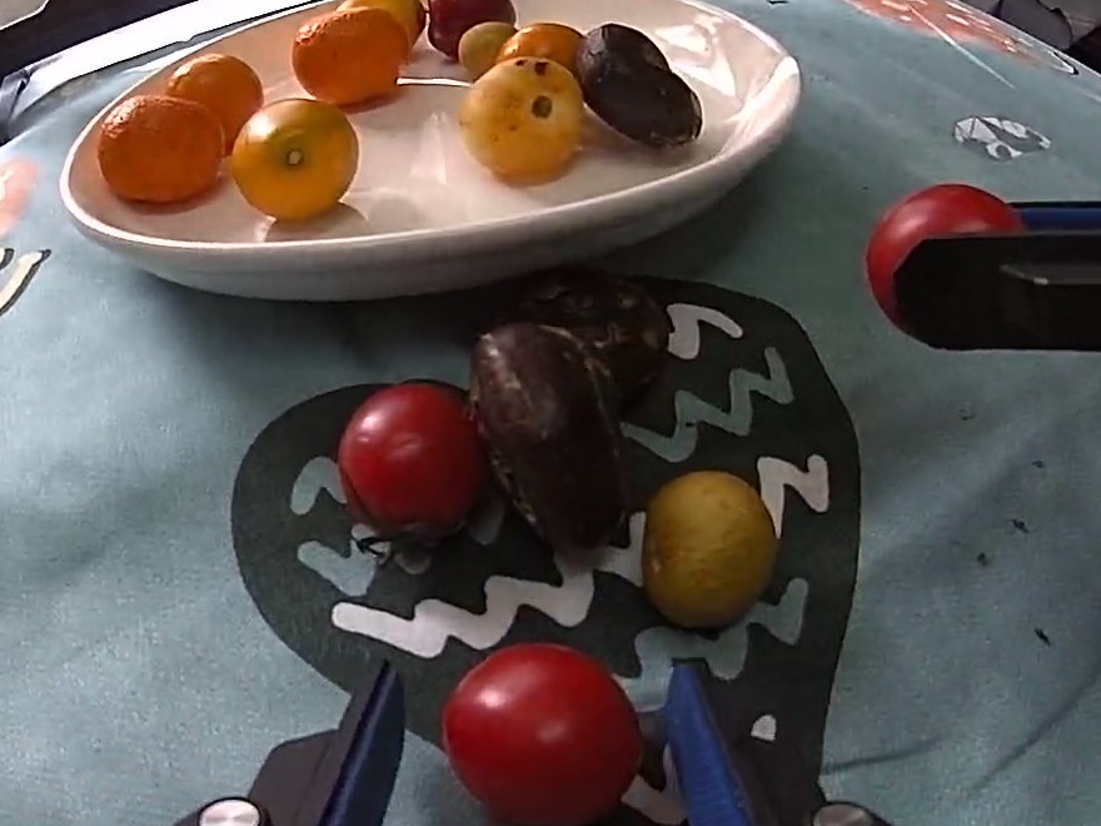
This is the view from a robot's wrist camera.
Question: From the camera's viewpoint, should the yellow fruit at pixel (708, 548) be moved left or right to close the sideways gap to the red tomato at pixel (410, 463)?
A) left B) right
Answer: A

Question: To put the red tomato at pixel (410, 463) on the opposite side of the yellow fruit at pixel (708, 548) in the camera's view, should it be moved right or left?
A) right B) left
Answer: A

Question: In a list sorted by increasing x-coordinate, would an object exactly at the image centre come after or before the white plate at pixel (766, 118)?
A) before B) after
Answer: A

